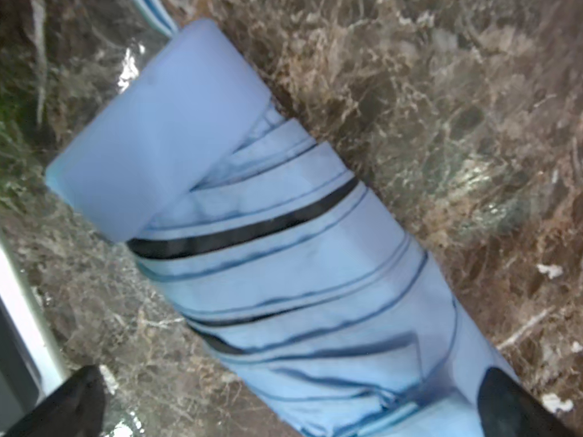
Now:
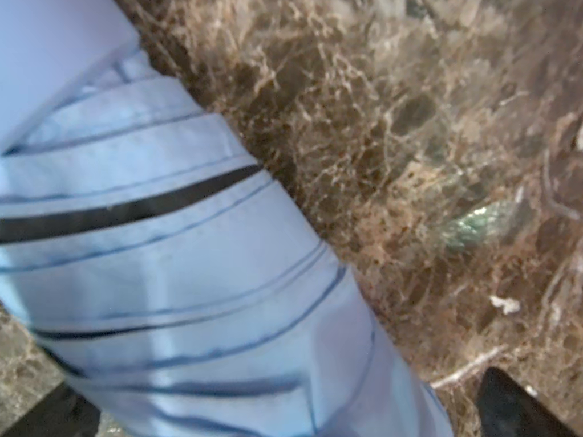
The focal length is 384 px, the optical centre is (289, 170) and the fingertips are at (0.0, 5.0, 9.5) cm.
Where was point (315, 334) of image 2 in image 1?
[417, 302]
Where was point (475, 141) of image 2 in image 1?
[516, 137]
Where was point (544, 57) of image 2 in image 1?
[566, 67]
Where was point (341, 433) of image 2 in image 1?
[443, 379]
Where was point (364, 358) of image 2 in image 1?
[452, 319]
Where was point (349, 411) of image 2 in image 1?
[448, 361]
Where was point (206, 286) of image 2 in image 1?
[339, 271]
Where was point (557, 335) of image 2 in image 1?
out of view
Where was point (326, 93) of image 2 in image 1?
[397, 114]
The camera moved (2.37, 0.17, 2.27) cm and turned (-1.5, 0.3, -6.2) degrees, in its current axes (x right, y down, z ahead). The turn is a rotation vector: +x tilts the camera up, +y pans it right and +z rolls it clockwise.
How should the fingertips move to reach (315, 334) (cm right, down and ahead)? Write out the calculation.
Match in image 1: (417, 302)
Lens distortion: small
Without the rotation = (417, 302) rotated by (1.5, -0.3, 6.2) degrees = (399, 303)
Disparity in x = 399 − 315 = 84 px
Pixels from centre = 399 − 289 = 110 px
Depth = (focal length × move right − pixels from centre × move ahead) / disparity = (384 × 2.37 − 110 × 2.27) / 84 = (910.08 − 249.7) / 84 = 660.38 / 84 = 7.9 cm
Right of the camera ≈ 0.5 cm
Down from the camera ≈ 3.1 cm
From the fingertips = (right, down, depth) − fingertips = (0.5, 3.1, 7.9) − (0.0, 5.0, 9.5) = (0.5, -1.9, -1.6) cm
If I closed now, would that point be between the fingertips? no
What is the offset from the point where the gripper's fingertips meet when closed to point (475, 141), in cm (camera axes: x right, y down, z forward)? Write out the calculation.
Match in image 1: (516, 137)
Lens distortion: small
Without the rotation = (516, 137) rotated by (1.5, -0.3, 6.2) degrees = (516, 152)
Disparity in x = 516 − 475 = 41 px
Pixels from centre = 516 − 289 = 227 px
Depth = (focal length × move right − pixels from centre × move ahead) / disparity = (384 × 2.37 − 227 × 2.27) / 41 = (910.08 − 515.29) / 41 = 394.79 / 41 = 9.6 cm
Right of the camera = (x − centre x) × depth / focal length = (475 − 289) × 9.6 / 384 = 4.6 cm
Down from the camera = (y − centre y) × depth / focal length = (141 − 170) × 9.6 / 384 = -0.7 cm
From the fingertips = (right, down, depth) − fingertips = (4.6, -0.7, 9.6) − (0.0, 5.0, 9.5) = (4.6, -5.7, 0.1) cm
If I closed now, would that point be between the fingertips? no
